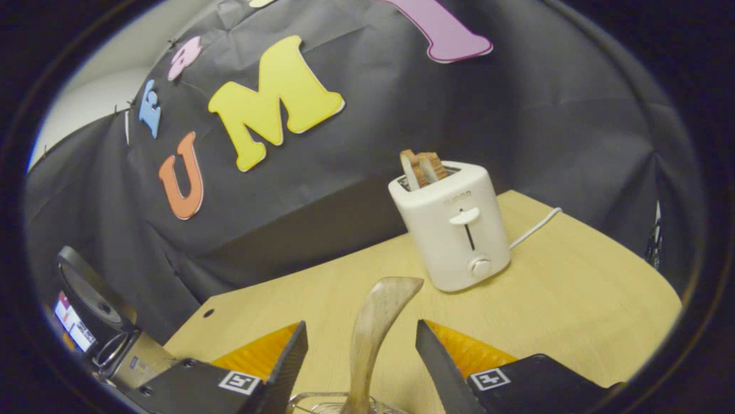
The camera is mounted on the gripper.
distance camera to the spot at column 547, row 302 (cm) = 20.0
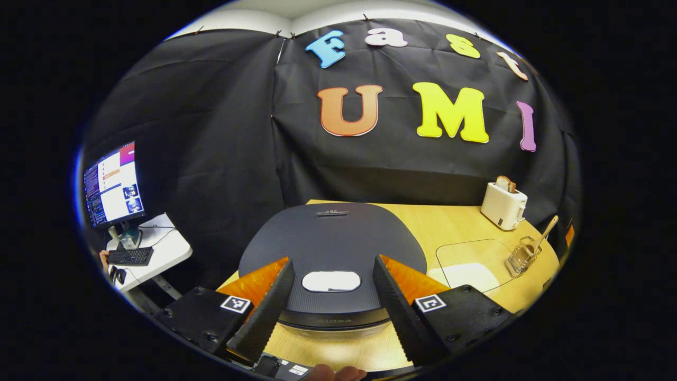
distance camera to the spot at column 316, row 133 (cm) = 74.0
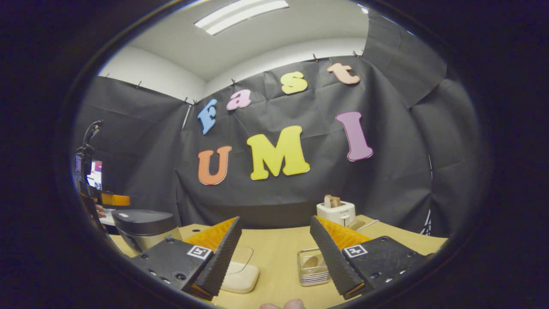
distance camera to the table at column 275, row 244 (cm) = 54.9
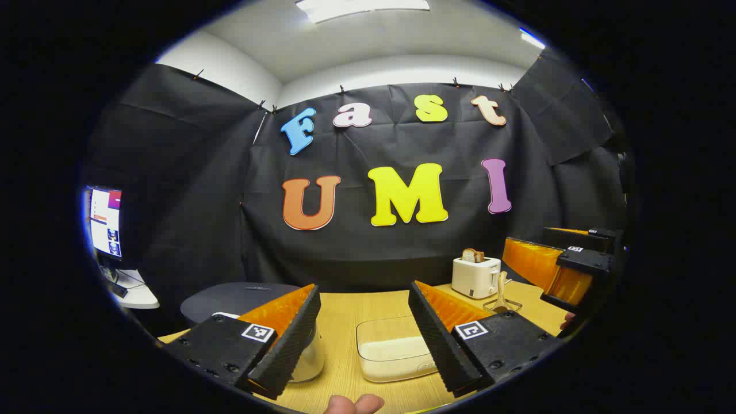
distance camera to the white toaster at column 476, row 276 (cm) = 45.5
